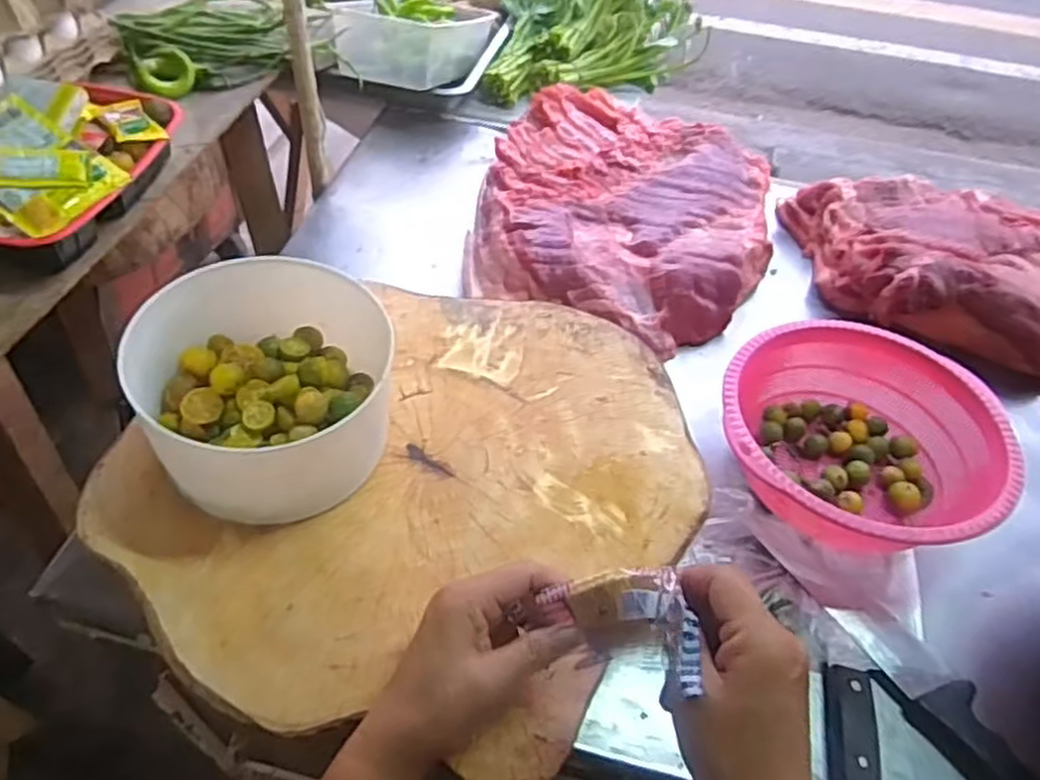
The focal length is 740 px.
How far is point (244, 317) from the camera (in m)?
0.47
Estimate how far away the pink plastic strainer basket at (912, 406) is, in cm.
65.2
